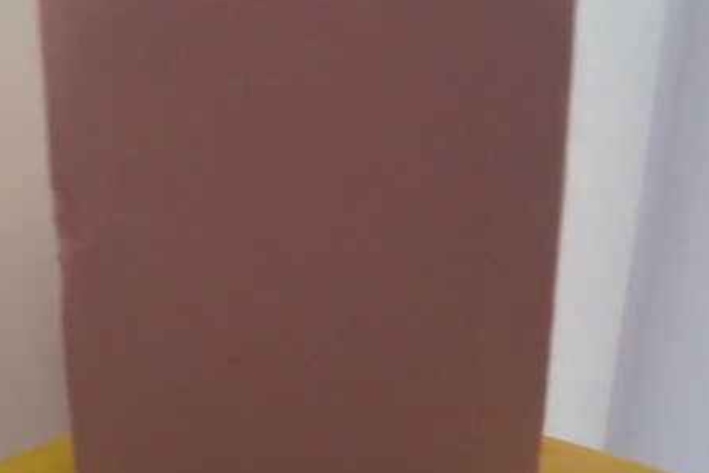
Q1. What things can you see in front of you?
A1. Brownish-pink boxy object, yellow surface, pale background

Q2. Are my fingertips within 90 mm of the paper box at <305, 185>?
A2. Yes

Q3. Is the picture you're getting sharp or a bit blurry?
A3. A bit blurry and dim

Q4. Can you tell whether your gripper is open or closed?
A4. No, the gripper isn't in view

